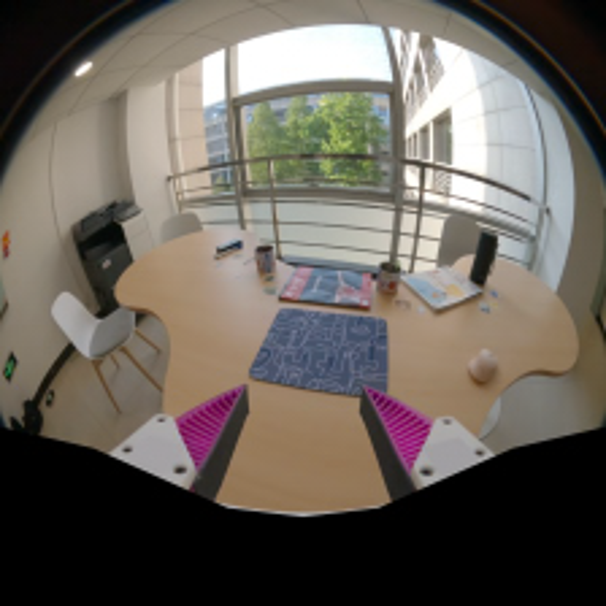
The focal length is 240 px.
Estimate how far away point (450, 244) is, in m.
1.336
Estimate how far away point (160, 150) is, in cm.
192.3
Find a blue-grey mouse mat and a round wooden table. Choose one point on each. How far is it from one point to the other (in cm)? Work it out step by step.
Blue-grey mouse mat: at (320, 350), depth ≈ 55.0 cm
Round wooden table: at (190, 320), depth ≈ 67.0 cm
Difference across the image ≈ 39.1 cm
Depth difference = 67.0 - 55.0 = 12.0 cm
Distance = √(difference across the image² + depth difference²) = √(39.1² + 12.0²) = 40.9 cm
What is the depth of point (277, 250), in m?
2.385
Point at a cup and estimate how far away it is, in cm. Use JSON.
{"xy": [266, 263], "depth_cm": 85.0}
